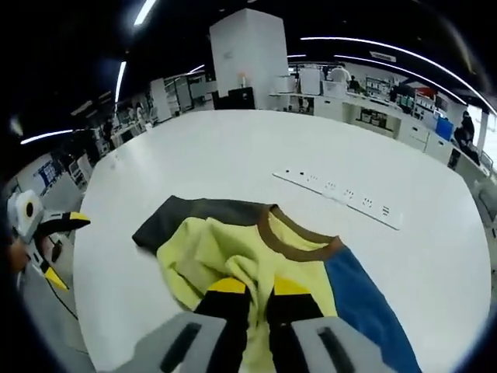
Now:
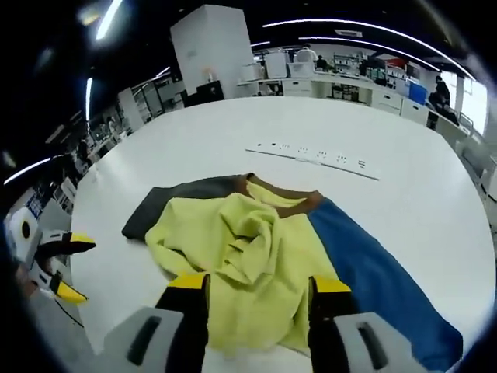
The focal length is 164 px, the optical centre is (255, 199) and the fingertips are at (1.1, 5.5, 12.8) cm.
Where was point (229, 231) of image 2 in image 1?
[243, 268]
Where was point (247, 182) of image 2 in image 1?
[269, 214]
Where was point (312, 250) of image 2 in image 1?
[322, 300]
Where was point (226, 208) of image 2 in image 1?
[244, 241]
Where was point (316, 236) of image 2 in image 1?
[329, 286]
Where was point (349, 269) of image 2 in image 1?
[353, 321]
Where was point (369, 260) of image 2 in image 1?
[372, 316]
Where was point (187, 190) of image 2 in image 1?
[207, 208]
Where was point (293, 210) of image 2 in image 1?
[312, 256]
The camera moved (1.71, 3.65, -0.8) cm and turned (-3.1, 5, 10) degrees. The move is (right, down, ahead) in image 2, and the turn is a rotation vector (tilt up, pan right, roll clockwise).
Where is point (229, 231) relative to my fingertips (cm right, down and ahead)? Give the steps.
In image 1: (243, 268)
Lens distortion: too large to triangulate
Depth by eye ~ 17.4 cm
Right of the camera ~ -2.9 cm
Down from the camera ~ 3.5 cm
From the fingertips = (right, down, depth) - fingertips = (-2.9, 3.5, 17.4) - (1.1, 5.5, 12.8) = (-4.0, -2.0, 4.6) cm
Is that point where the fingertips would close? no
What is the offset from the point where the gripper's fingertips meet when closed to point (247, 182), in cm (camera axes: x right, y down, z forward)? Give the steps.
In image 1: (269, 214)
Lens distortion: small
Corrected for the turn = (269, 214) rotated by (3.1, -5, -10) degrees = (256, 204)
Shift in y = 204 - 182 = 22 px
Pixels from centre = 204 - 199 = 5 px
Depth = (focal length * move down - pixels from centre * move ahead) / shift = (164 * 3.65 - 5 * (-0.8)) / 22 = (598.6 - (-4)) / 22 = 602.6 / 22 = 27.4 cm
Right of the camera = (x - centre x) * depth / focal length = (247 - 255) * 27.4 / 164 = -1.3 cm
Down from the camera = (y - centre y) * depth / focal length = (182 - 199) * 27.4 / 164 = -2.8 cm
From the fingertips = (right, down, depth) - fingertips = (-1.3, -2.8, 27.4) - (1.1, 5.5, 12.8) = (-2.4, -8.3, 14.6) cm
Is that point where the fingertips would close? no
